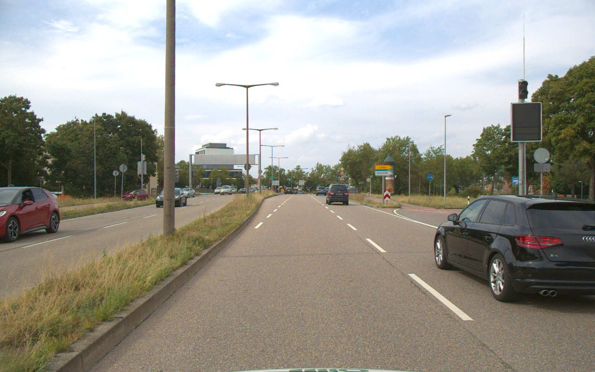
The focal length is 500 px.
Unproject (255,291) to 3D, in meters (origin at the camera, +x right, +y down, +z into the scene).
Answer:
(-0.67, 1.49, 7.25)

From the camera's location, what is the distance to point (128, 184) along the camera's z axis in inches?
2952

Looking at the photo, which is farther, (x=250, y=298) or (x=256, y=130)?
(x=256, y=130)

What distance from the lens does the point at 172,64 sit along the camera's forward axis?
10.2 m

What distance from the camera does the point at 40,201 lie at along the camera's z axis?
664 inches

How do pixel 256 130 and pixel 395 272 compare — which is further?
pixel 256 130

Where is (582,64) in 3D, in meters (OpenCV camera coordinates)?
(23.33, -9.45, 41.68)

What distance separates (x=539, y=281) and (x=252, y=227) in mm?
12970

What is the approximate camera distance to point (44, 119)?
58.2m

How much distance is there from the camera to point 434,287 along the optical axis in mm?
7651

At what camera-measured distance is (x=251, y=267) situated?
362 inches

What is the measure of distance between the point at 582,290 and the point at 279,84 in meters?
40.8

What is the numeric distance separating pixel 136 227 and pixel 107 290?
13563 millimetres

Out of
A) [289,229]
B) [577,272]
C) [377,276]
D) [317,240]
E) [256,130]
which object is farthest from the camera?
[256,130]

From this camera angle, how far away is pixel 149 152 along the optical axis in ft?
255

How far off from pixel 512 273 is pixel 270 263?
15.2ft

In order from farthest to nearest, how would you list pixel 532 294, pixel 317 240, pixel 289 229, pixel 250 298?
pixel 289 229 > pixel 317 240 > pixel 250 298 > pixel 532 294

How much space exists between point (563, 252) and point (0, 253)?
1188cm

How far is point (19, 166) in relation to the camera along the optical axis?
6395 cm

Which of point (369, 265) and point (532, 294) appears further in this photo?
point (369, 265)

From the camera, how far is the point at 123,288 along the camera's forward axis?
18.2 feet

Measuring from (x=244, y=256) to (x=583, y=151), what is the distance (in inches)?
1435

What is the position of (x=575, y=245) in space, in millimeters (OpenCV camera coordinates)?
(3136, 689, 5741)
